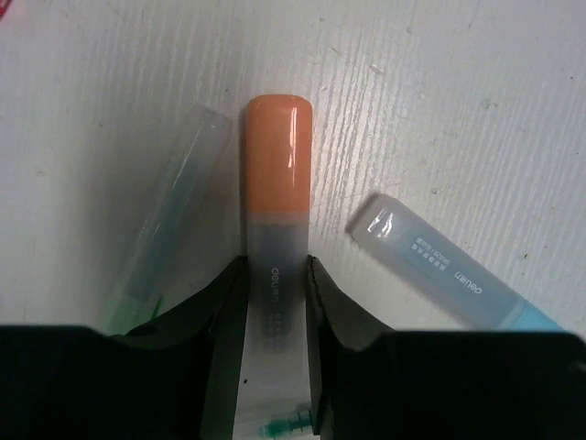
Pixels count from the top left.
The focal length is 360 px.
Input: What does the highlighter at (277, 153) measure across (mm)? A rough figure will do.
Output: ~23 millimeters
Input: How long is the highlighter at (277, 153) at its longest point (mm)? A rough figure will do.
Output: ~101 millimeters
